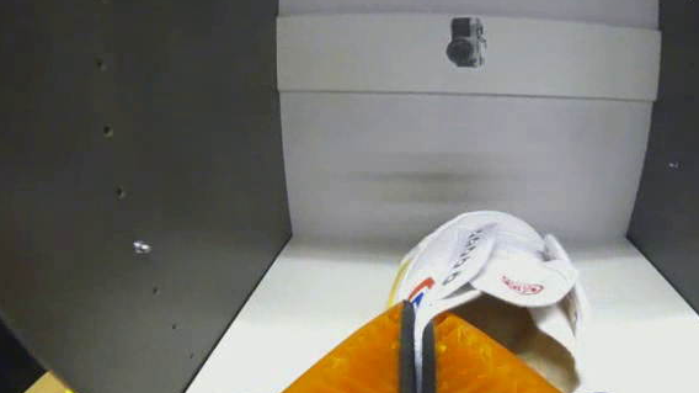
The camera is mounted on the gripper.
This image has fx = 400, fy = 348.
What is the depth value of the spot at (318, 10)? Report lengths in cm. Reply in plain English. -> I'd estimate 30.2 cm.
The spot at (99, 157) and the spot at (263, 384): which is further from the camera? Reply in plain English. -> The spot at (263, 384) is the more distant one.
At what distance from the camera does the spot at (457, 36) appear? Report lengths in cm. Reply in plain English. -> Roughly 29.1 cm from the viewpoint.
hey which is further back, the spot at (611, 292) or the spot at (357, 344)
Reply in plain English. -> The spot at (611, 292) lies farther out.
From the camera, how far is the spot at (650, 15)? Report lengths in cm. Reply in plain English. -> Its depth is about 24.5 cm.
